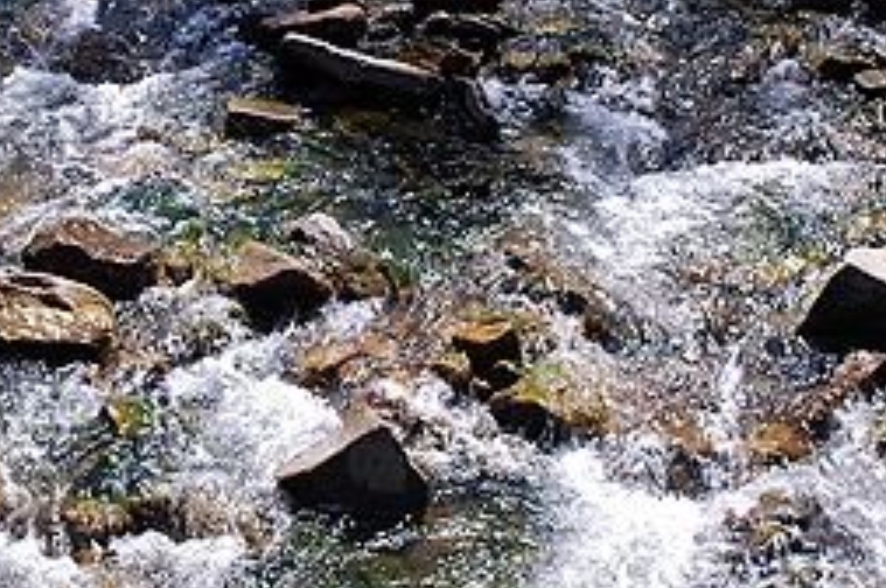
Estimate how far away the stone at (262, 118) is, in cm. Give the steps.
Edge pixels: (224, 117), (299, 121)
Real size ≈ 35.8 cm
Apparent size = √((299 - 224)² + (121 - 117)²) = 75 px
Focal length ≈ 1250 px
Distance from the camera = focal length · real size / apparent size = 1250 · 35.8 / 75 = 596.7 cm
